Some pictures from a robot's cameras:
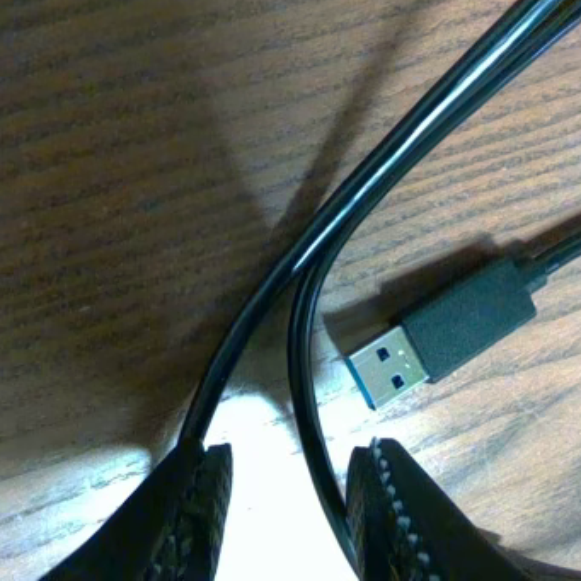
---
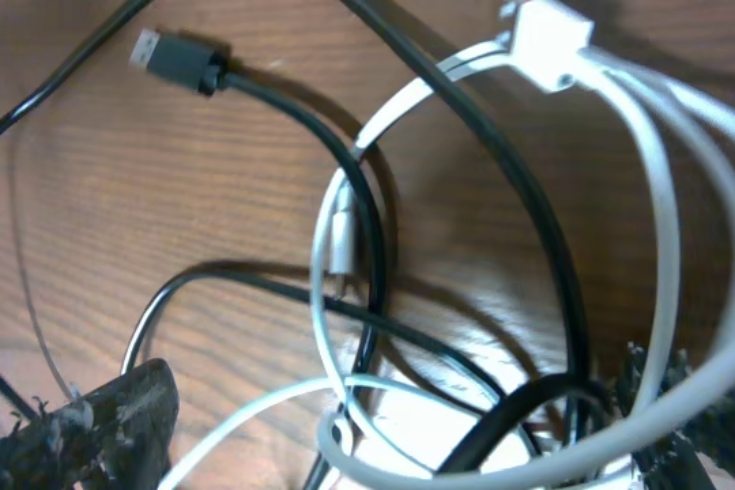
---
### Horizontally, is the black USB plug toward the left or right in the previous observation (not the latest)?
right

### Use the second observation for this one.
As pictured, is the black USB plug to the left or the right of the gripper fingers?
left

